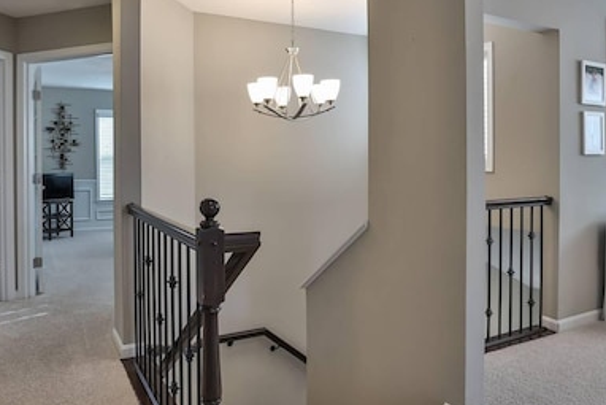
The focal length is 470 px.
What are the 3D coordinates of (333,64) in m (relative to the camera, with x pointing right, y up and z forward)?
(0.32, 1.47, 4.92)

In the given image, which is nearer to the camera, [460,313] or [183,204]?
[460,313]

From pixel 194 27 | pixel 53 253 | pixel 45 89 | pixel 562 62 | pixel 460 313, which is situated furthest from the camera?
pixel 45 89

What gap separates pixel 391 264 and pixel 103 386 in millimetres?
1652

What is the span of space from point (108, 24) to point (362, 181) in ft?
9.76

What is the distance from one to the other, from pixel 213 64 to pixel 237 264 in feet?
9.26

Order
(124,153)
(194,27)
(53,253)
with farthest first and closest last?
(53,253), (194,27), (124,153)

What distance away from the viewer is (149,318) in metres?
2.40

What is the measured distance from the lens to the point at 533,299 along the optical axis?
3656mm

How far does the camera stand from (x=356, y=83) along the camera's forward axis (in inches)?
200

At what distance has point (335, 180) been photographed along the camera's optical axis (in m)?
4.98

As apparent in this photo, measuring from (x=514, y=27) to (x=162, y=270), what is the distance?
9.33ft

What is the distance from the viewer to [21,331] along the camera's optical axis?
10.5ft

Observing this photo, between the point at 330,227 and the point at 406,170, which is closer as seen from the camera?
the point at 406,170

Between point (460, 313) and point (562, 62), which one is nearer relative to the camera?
point (460, 313)

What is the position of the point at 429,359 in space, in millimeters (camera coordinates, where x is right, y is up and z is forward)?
(584, -733, 2302)

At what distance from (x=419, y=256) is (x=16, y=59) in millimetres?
3585

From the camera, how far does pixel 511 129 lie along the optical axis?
363 centimetres

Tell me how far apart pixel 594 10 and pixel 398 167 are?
228cm

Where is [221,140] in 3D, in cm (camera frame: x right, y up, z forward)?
(-76, 57, 421)

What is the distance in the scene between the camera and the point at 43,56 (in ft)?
11.9

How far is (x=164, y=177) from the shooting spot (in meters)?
3.46

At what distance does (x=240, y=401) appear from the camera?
447cm
